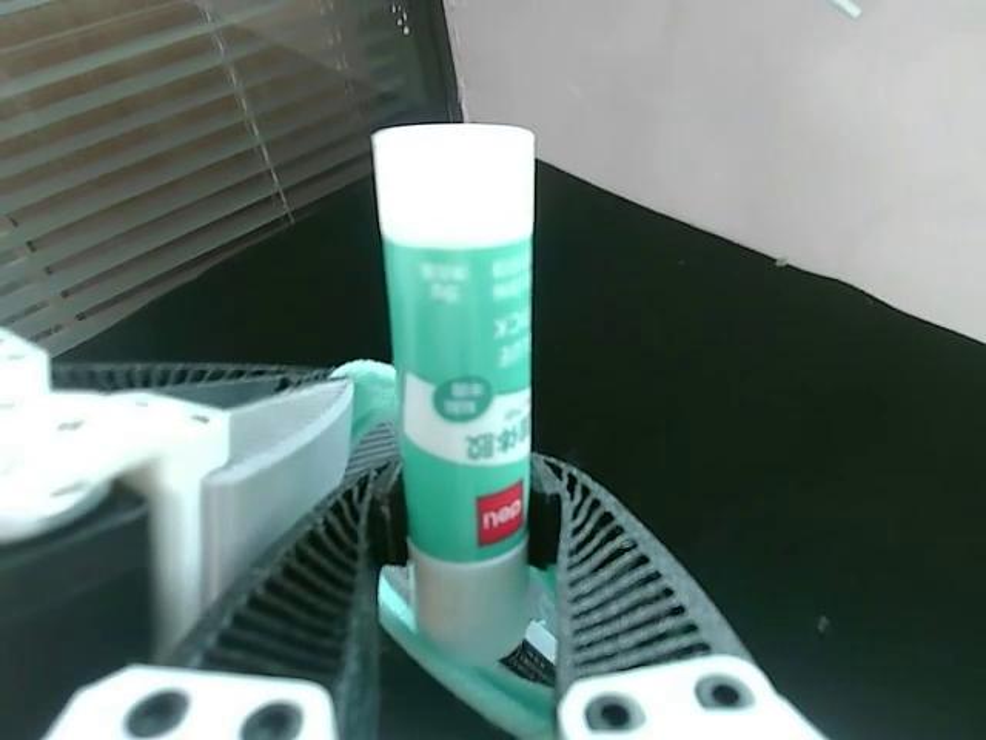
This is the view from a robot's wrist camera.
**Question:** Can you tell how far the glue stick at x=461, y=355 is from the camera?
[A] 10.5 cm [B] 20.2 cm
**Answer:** A

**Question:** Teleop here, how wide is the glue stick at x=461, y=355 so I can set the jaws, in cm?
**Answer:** 2.2 cm.

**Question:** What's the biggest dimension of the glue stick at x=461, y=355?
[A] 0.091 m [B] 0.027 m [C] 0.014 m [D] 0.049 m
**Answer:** A

